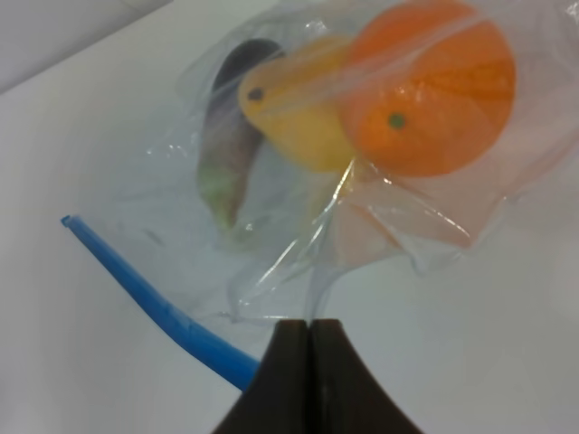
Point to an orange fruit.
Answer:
[425,86]

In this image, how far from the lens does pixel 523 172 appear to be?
0.261m

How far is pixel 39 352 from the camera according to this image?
0.529m

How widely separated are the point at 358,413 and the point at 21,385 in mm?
549

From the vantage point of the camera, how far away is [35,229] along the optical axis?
58.6cm

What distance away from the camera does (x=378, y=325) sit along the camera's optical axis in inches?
11.69

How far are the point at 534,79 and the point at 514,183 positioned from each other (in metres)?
0.050

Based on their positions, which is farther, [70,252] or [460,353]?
[70,252]

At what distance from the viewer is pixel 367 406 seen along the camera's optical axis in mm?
83

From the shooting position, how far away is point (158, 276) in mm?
415

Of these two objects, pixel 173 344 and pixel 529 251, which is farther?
pixel 173 344

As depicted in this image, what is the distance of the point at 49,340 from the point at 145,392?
0.160 metres

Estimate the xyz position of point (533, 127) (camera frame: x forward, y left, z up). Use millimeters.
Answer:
(262, -114, 42)

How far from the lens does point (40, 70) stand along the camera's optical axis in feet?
2.215

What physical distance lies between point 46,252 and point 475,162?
1.460 ft

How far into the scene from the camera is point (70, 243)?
53.2 centimetres

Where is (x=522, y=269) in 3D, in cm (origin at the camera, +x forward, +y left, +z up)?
(25.3, -10.5, -2.4)

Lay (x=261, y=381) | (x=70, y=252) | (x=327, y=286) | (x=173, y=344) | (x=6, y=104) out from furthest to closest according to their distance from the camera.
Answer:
(x=6, y=104)
(x=70, y=252)
(x=173, y=344)
(x=327, y=286)
(x=261, y=381)
